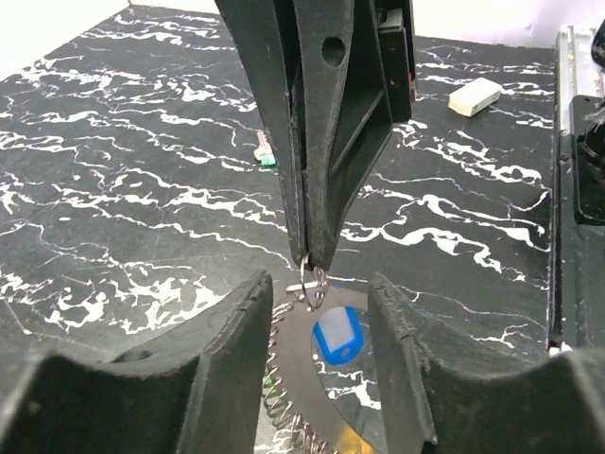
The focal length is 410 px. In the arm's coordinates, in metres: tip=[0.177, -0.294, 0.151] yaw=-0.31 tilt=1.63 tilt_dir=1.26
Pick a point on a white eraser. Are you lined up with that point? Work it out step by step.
White eraser: pixel (475, 95)
Going straight down, the gripper lands at: (328, 413)
Offset right in the image ≈ 0.166 m
Offset up in the image ≈ 0.331 m
Image right, in the arm's axes = (cos(yaw), sin(yaw)) = (cos(-0.31), sin(-0.31)) = (0.952, -0.305)
Image up, in the arm's axes = (-sin(yaw), cos(yaw)) = (0.305, 0.952)
Move = offset right * image right + offset up * image up = 0.166 * (0.952, -0.305) + 0.331 * (0.305, 0.952) = (0.259, 0.264) m
Goal = tip + move = (0.177, -0.294) + (0.259, 0.264) = (0.436, -0.030) m
Length of the move = sqrt(0.259^2 + 0.264^2) = 0.370 m
Lined up (within 0.02 m)? 0.370 >= 0.02, so no
